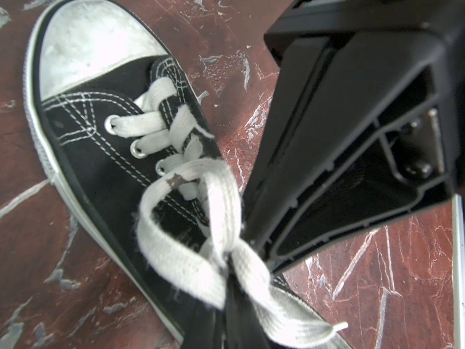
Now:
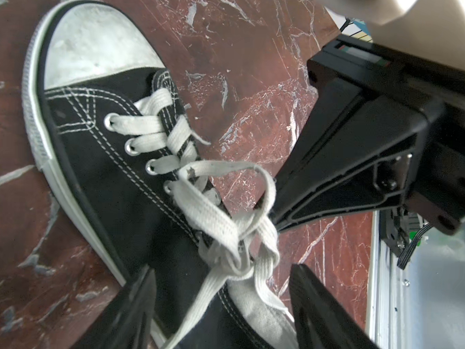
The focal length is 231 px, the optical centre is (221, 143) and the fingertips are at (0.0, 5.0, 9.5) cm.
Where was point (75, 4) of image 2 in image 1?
[62, 4]
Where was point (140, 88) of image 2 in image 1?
[139, 82]
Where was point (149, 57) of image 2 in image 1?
[146, 46]
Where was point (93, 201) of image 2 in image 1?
[102, 212]
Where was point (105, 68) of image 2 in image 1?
[97, 67]
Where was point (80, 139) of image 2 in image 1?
[81, 148]
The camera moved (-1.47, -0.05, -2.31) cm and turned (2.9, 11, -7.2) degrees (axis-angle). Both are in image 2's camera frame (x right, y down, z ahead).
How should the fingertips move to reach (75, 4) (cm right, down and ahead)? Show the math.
Same point in image 1: (62, 4)
Lens distortion: small
Corrected for the turn = (62, 4) rotated by (-2.9, -11, 7.2) degrees = (15, -25)
Shift in x = 15 - 75 = -60 px
Pixels from centre = 15 - 221 = -206 px
Depth = (focal length * move right - pixels from centre * move ahead) / shift = (231 * (-1.47) - (-206) * (-2.31)) / (-60) = (-339.57 - 475.86) / (-60) = -815.43 / (-60) = 13.6 cm
Right of the camera ~ -8.6 cm
Down from the camera ~ -7.7 cm
From the fingertips = (right, down, depth) - fingertips = (-8.6, -7.7, 13.6) - (0.0, 5.0, 9.5) = (-8.6, -12.7, 4.1) cm
Is that point where the fingertips would close? no
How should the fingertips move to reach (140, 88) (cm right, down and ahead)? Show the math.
Same point in image 1: (139, 82)
Lens distortion: small
Corrected for the turn = (139, 82) rotated by (-2.9, -11, 7.2) degrees = (95, 76)
Shift in x = 95 - 140 = -45 px
Pixels from centre = 95 - 221 = -126 px
Depth = (focal length * move right - pixels from centre * move ahead) / shift = (231 * (-1.47) - (-126) * (-2.31)) / (-45) = (-339.57 - 291.06) / (-45) = -630.63 / (-45) = 14.0 cm
Right of the camera ~ -4.9 cm
Down from the camera ~ -3.1 cm
From the fingertips = (right, down, depth) - fingertips = (-4.9, -3.1, 14.0) - (0.0, 5.0, 9.5) = (-4.9, -8.1, 4.5) cm
Is that point where the fingertips would close? no
